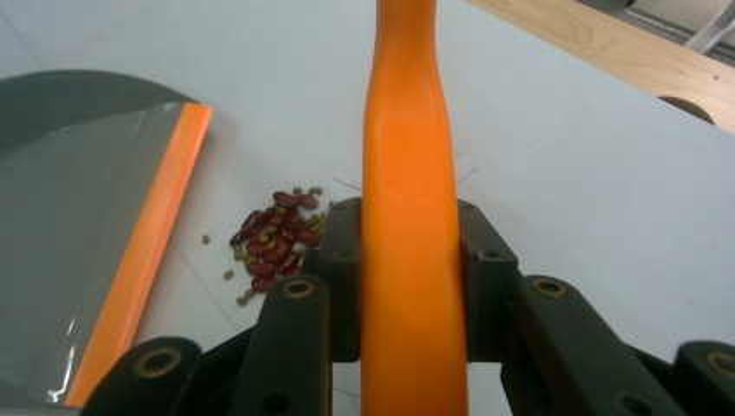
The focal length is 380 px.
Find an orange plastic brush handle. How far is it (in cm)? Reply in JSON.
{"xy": [415, 356], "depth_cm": 7.6}
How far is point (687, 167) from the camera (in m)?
0.229
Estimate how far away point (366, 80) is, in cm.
27.8
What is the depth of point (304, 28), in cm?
30.9
